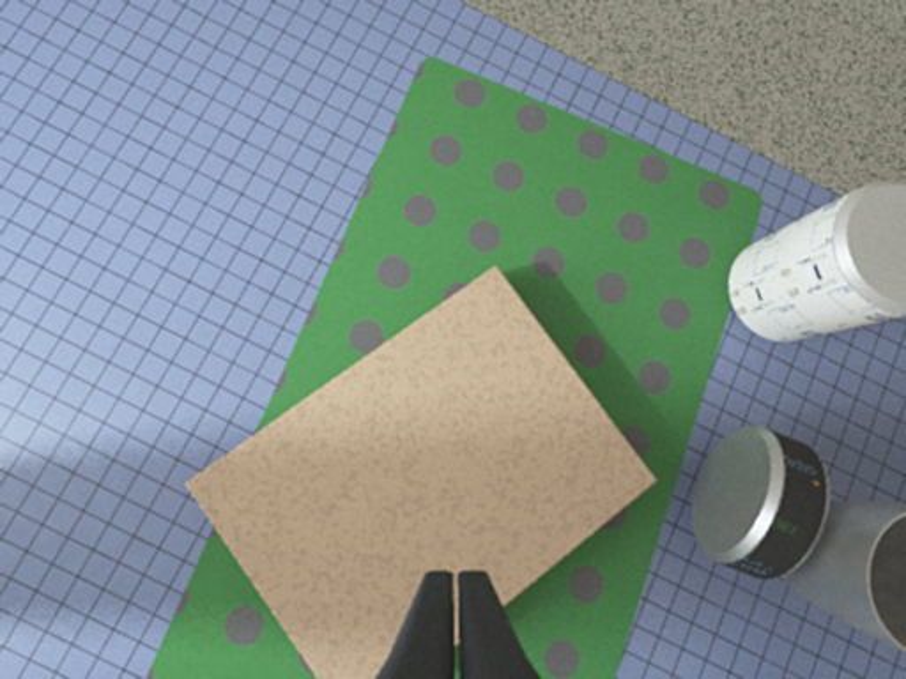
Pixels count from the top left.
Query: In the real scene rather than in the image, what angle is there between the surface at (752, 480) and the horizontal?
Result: ~90 degrees.
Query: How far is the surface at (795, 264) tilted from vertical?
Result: ~0 degrees.
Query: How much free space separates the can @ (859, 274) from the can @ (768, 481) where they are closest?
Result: ~69 mm.
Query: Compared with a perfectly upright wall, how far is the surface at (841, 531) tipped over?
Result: ~2 degrees.
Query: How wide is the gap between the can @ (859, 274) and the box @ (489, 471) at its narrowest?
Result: ~125 mm.
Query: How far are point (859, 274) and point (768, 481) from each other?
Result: ~118 mm.
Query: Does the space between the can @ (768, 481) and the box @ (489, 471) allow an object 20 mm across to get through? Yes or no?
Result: Yes.
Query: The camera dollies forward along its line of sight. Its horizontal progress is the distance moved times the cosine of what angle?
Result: ~80 degrees.
